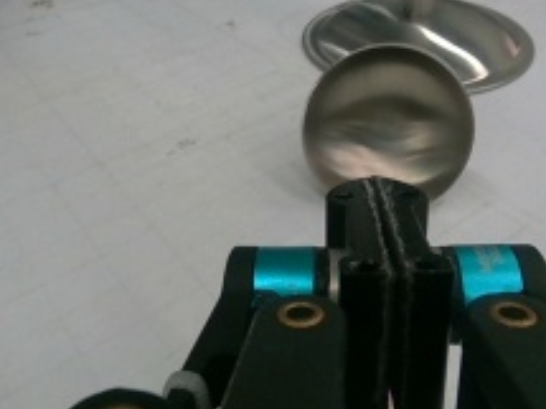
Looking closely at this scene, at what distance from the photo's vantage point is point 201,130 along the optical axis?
0.951ft

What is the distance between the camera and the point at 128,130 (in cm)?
29.4

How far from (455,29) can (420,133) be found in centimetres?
14.9

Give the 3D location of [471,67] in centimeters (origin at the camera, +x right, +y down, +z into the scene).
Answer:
(11.3, -7.8, 30.8)

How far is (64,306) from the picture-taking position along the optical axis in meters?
0.208

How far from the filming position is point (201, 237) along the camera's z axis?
23.0 cm

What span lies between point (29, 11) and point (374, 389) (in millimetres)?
436

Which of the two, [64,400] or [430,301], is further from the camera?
[64,400]

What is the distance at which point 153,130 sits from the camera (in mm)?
293

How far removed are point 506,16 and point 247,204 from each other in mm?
247

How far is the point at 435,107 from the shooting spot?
0.218m

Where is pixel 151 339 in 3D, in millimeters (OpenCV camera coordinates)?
(-42, 46, 194)

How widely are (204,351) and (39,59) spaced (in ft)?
1.121

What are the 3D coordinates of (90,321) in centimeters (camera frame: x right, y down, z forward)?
(-6.5, 4.2, 20.2)

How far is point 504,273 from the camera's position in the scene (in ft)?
0.252

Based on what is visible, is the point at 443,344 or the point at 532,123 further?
the point at 532,123

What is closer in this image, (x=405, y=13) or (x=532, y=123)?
(x=532, y=123)

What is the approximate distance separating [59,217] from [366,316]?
20.1 cm

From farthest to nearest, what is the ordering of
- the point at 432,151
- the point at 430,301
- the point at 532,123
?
the point at 532,123 → the point at 432,151 → the point at 430,301

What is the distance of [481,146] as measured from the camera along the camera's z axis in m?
0.264

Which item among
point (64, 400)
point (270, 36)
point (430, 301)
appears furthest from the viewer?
point (270, 36)

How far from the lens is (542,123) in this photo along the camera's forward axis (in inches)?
10.83

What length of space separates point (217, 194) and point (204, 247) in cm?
3.3
